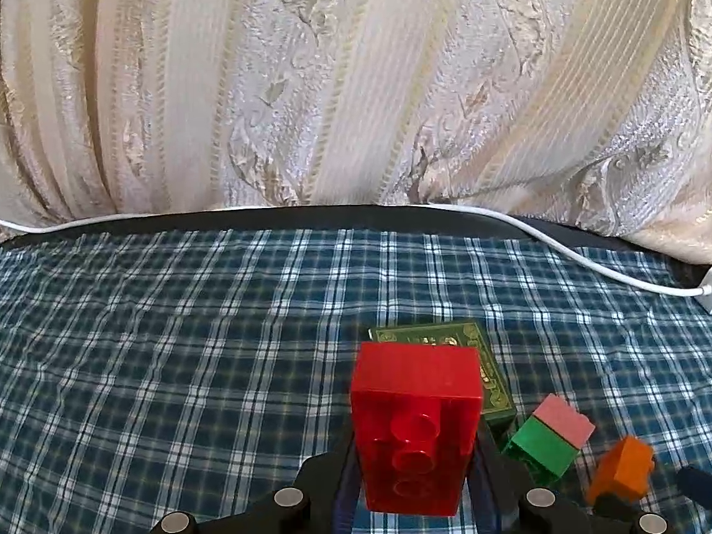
Prompt: dist the red brick at (415,426) to the cream curtain at (411,59)?
1: 0.288 m
2: 0.199 m
Response: 1

Prompt: How wide does the red brick at (415,426) measure?
1: 0.021 m
2: 0.032 m
Response: 2

Prompt: Depth to the red brick at (415,426), please.
1: 0.054 m
2: 0.271 m
3: 0.093 m
4: 0.159 m
Response: 3

Prompt: Looking at this photo, what's the depth of the cream curtain at (411,59)?
1: 0.134 m
2: 0.485 m
3: 0.255 m
Response: 3

